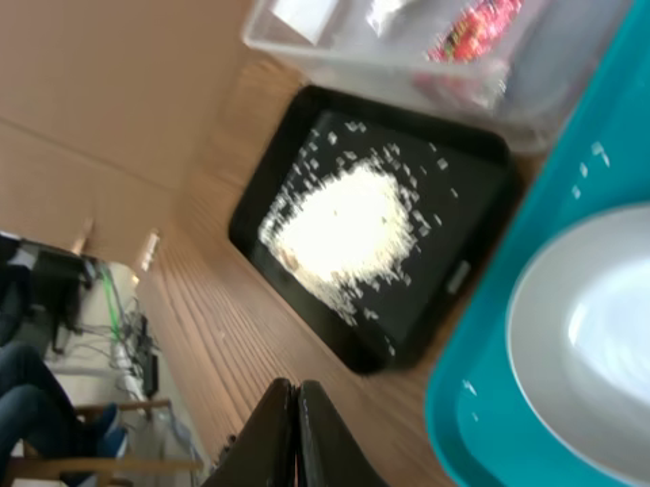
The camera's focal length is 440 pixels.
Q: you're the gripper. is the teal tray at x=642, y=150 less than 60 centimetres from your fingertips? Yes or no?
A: Yes
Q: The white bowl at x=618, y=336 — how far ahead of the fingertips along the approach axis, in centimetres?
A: Around 11.7 centimetres forward.
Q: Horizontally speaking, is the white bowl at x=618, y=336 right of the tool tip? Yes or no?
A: Yes
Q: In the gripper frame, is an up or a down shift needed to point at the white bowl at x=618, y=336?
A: Go down.
